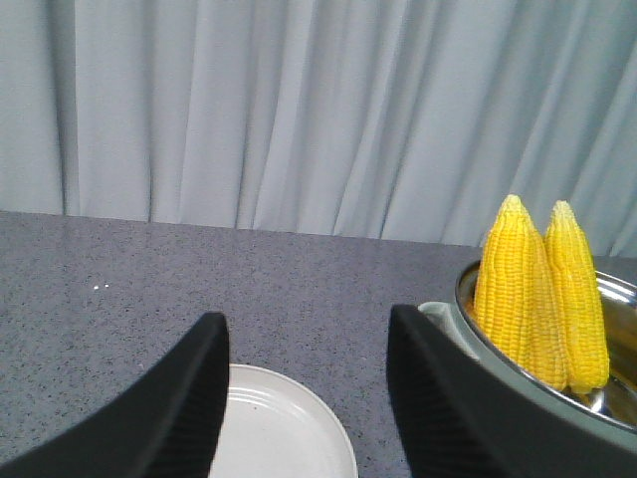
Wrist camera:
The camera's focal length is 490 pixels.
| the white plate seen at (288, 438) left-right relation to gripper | left |
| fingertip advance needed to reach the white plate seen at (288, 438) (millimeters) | 222 |
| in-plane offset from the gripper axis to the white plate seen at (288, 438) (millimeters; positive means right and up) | -12, -255 |
